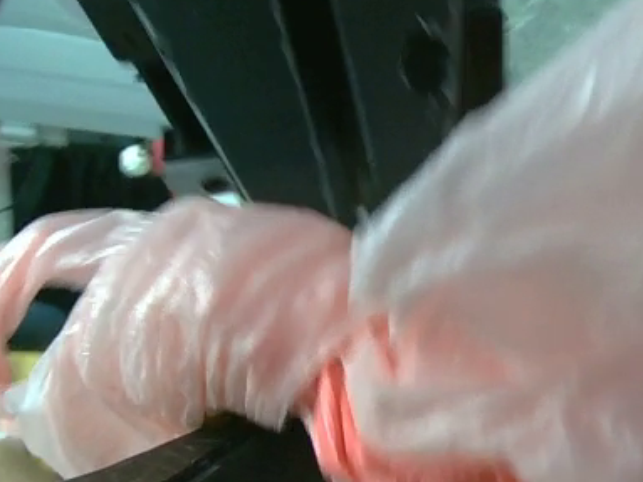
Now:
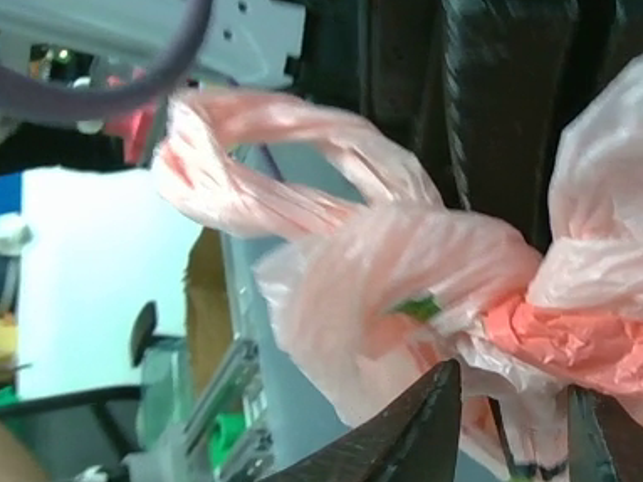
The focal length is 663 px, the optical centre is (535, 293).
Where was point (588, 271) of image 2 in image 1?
moved
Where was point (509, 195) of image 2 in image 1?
moved
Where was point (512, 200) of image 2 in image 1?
moved
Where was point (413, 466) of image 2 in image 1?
on the gripper
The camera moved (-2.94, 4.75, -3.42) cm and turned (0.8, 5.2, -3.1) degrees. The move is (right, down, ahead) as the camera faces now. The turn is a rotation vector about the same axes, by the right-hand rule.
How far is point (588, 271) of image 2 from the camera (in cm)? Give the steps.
Same point in image 1: it moved, so can't triangulate
Estimated depth ≈ 11.6 cm
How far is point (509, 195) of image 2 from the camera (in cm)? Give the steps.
Same point in image 1: it moved, so can't triangulate
Estimated depth ≈ 13.9 cm
